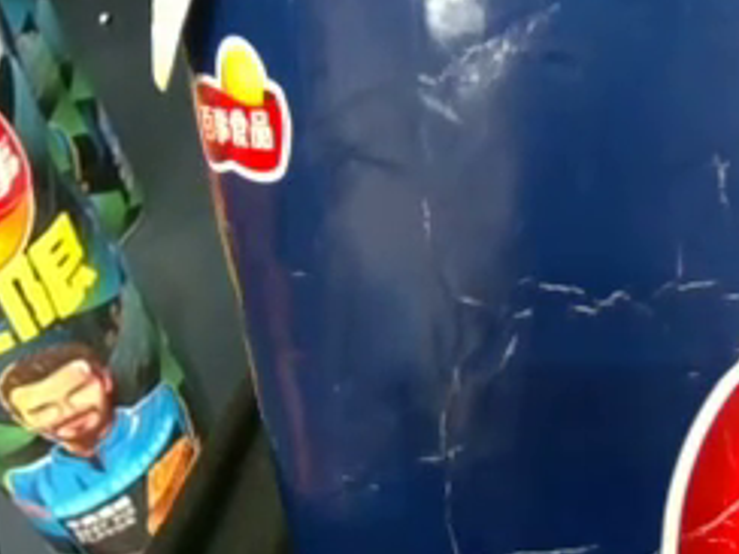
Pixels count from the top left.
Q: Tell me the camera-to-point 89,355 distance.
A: 0.259 m, roughly.
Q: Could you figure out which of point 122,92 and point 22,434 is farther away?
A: Probably point 122,92.
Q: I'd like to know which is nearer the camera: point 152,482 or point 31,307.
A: Point 31,307 is closer to the camera.
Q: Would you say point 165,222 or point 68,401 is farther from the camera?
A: Point 165,222 is the farther one.
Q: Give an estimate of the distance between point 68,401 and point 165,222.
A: ~0.186 m
